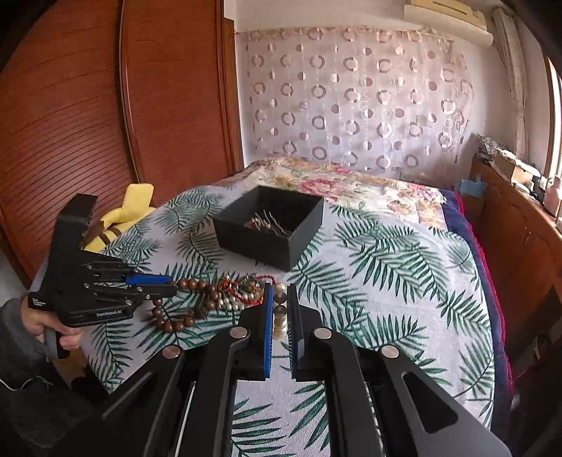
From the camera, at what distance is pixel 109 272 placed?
0.635 ft

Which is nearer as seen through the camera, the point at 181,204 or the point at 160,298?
the point at 160,298

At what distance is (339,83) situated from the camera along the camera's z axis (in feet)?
5.193

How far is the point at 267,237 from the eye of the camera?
271 millimetres

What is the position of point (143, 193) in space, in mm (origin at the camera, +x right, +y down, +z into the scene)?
(-475, -151, 637)

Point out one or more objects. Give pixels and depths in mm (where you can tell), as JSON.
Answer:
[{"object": "palm-leaf cloth", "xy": [386, 267], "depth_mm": 282}, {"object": "pearl necklace", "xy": [280, 316]}, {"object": "black open box", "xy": [270, 225], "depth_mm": 347}, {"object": "wooden sideboard", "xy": [520, 218]}, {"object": "yellow plush toy", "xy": [130, 207], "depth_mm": 599}, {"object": "wooden wall panel", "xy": [105, 105]}]

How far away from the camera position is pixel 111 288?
0.164m

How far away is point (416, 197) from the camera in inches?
42.56

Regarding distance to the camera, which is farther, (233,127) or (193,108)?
(233,127)

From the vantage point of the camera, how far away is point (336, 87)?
162.1 cm

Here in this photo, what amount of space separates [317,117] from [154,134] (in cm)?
158.0

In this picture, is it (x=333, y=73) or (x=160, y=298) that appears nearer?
(x=160, y=298)

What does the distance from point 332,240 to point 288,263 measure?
10.0cm

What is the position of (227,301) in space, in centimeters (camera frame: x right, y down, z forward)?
(-6.4, 7.7, 24.8)

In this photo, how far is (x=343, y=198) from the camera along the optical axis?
1095 mm

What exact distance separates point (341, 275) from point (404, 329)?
0.113 metres

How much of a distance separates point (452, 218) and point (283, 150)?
1.805 meters

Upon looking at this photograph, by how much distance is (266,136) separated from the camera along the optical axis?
86.61 inches
